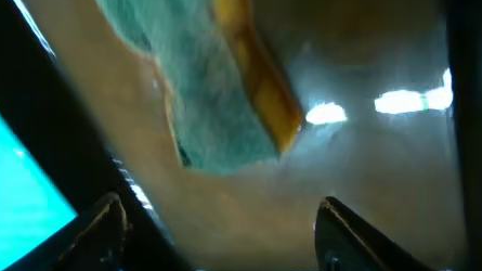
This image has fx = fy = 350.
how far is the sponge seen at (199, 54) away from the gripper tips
The fingertips are 56 millimeters from the sponge seen at (199, 54).
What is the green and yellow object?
Probably a sponge
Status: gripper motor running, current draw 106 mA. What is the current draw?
106 mA
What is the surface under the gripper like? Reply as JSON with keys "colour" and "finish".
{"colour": "greyish brown", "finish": "shiny"}
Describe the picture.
A blurry close-up shows a green and yellow sponge-like object on a shiny greyish-brown surface, with two dark gripper fingers at the bottom edge.
